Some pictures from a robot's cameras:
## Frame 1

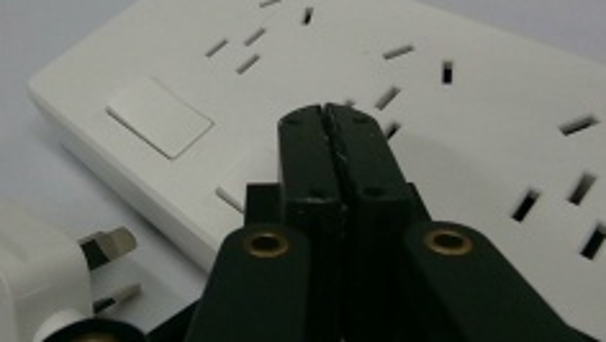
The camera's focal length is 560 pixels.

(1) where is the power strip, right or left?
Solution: right
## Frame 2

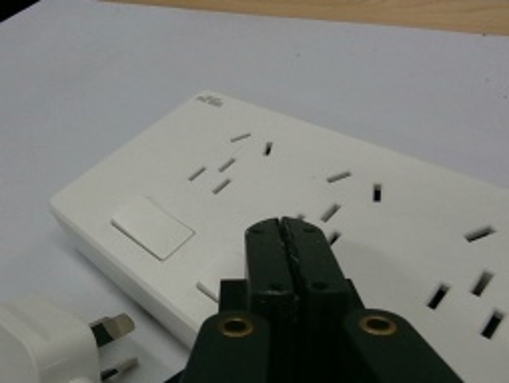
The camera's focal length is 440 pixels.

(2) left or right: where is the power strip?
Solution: right
